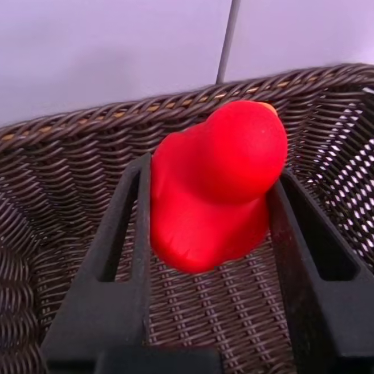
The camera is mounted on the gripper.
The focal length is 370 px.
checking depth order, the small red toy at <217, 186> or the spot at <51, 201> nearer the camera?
Pretty sure it's the small red toy at <217, 186>.
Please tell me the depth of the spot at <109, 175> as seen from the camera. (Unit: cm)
I'd say 23.7 centimeters.
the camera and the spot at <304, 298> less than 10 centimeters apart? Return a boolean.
true
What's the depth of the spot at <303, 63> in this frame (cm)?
It's 23.9 centimeters away.
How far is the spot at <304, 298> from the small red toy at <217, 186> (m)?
Best guess: 0.033 meters.
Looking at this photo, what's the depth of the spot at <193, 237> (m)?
The spot at <193, 237> sits about 0.098 meters away.
